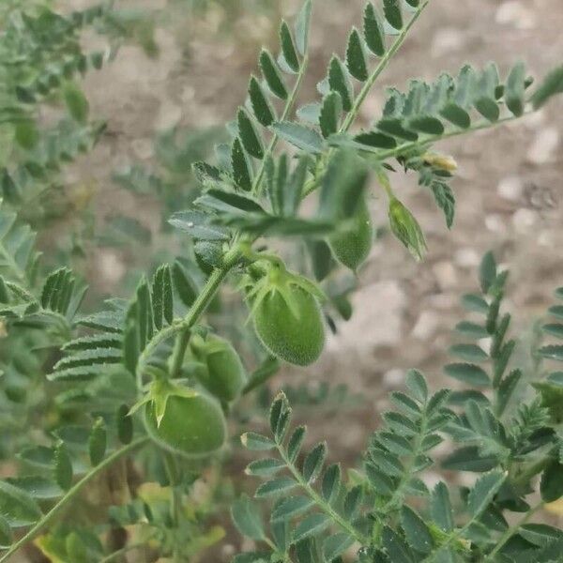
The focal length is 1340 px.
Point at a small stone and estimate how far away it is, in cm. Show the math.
Location: (543, 146)
Endpoints: (533, 163), (555, 129)
Span in pixels = √((555 − 533)² + (163 − 129)²) = 40 px
Actual span ≈ 2.3 cm
Depth = focal length × actual span ÷ span in pixels = 1340 × 2.3 ÷ 40 = 77.0 cm
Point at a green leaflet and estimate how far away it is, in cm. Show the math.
Location: (341, 83)
Endpoints: (332, 57), (349, 110)
Span in pixels = √((349 − 332)² + (110 − 57)²) = 56 px
Actual span ≈ 1.4 cm
Depth = focal length × actual span ÷ span in pixels = 1340 × 1.4 ÷ 56 = 33.5 cm
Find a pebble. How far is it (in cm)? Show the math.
Location: (372, 319)
Endpoints: (342, 351), (400, 286)
Span in pixels = √((400 − 342)² + (351 − 286)²) = 87 px
Actual span ≈ 4.6 cm
Depth = focal length × actual span ÷ span in pixels = 1340 × 4.6 ÷ 87 = 70.9 cm
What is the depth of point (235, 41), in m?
0.830
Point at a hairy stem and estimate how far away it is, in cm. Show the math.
Location: (403, 480)
Endpoints: (373, 540), (425, 412)
Span in pixels = √((425 − 373)² + (540 − 412)²) = 138 px
Actual span ≈ 3.7 cm
Depth = focal length × actual span ÷ span in pixels = 1340 × 3.7 ÷ 138 = 35.9 cm
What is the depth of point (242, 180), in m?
0.336
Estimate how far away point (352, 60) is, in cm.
33.7
